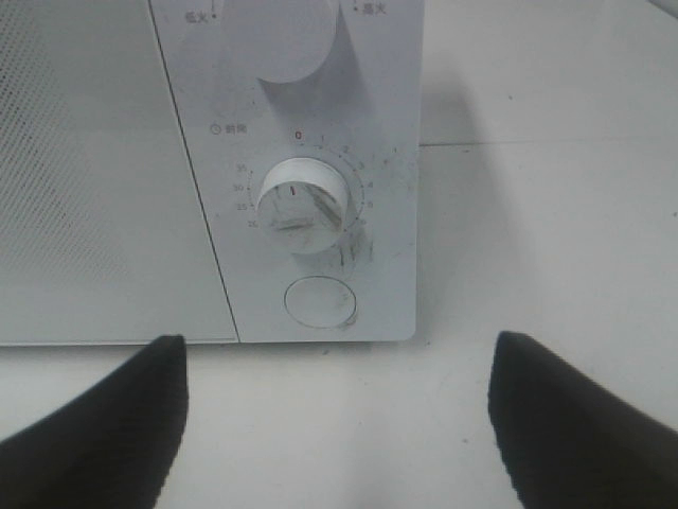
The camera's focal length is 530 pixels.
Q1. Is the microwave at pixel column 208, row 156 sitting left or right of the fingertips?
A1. left

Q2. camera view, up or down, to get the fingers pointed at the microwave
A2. up

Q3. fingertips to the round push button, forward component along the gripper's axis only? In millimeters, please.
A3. 131

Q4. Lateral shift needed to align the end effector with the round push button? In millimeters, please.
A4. left 6

